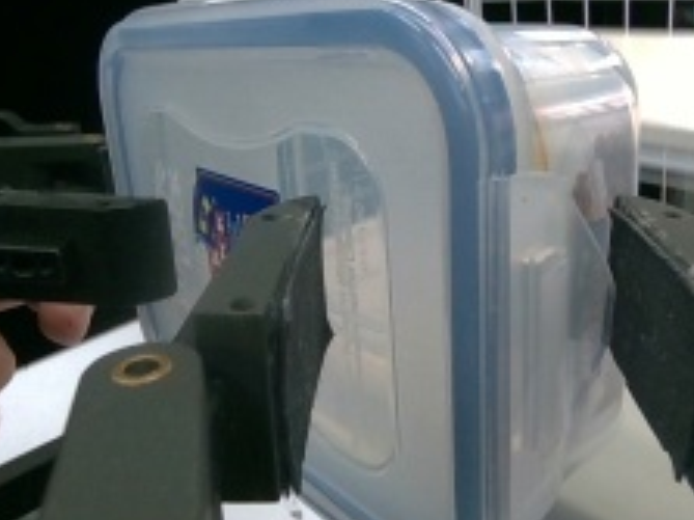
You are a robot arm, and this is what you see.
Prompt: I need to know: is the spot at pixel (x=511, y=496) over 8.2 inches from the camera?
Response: No.

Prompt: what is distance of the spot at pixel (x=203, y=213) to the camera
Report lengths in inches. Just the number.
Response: 6.8

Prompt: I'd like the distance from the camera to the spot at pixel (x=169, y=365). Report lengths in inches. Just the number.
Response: 2.8

